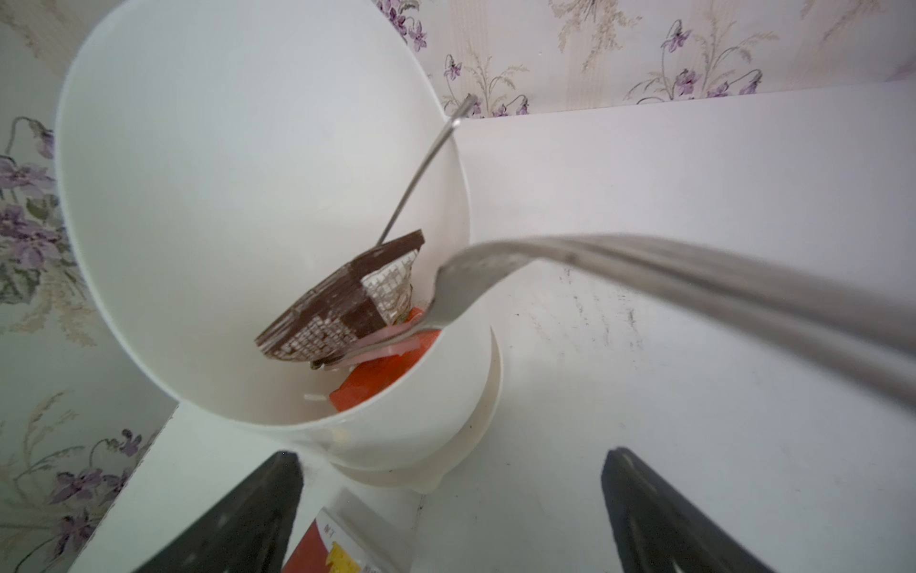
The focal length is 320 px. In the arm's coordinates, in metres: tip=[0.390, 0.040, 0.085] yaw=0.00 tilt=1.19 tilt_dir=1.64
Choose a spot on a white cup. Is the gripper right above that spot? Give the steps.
White cup: pixel (223, 198)
Going straight down, the gripper lands at: (484, 506)
Gap right in the picture ~ -0.090 m
Gap up in the picture ~ 0.088 m
Picture right, in the arm's axes = (cos(yaw), sin(yaw)) = (cos(0.00), sin(0.00)) = (1.000, 0.000)
Picture up, in the arm's axes = (-sin(yaw), cos(yaw)) = (0.000, 1.000)
Move = gap right * picture right + gap up * picture up = -0.090 * (1.000, 0.000) + 0.088 * (0.000, 1.000) = (-0.090, 0.088) m
Goal = tip + move = (0.390, 0.040) + (-0.090, 0.088) = (0.300, 0.128) m
Length of the move = sqrt((-0.090)**2 + 0.088**2) = 0.126 m
Lined up (within 0.02 m)? 0.126 >= 0.02, so no
